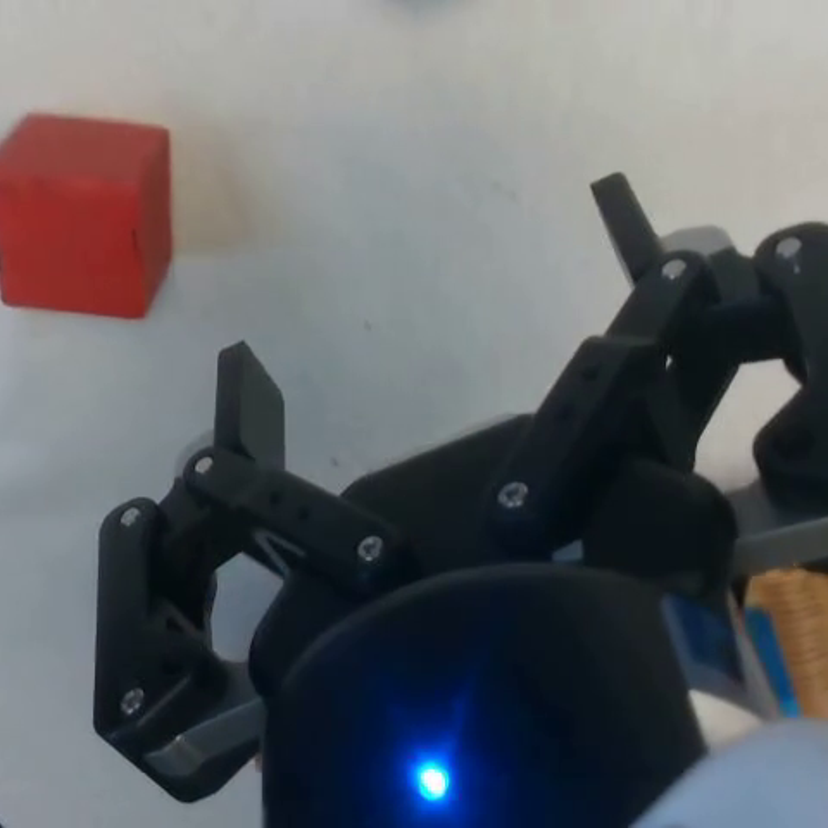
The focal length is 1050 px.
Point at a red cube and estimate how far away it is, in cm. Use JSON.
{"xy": [76, 188], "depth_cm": 32.6}
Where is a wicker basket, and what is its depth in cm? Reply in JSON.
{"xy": [808, 604], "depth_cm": 44.7}
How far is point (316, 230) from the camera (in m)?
0.379
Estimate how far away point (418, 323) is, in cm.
39.8
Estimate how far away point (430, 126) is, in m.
0.353
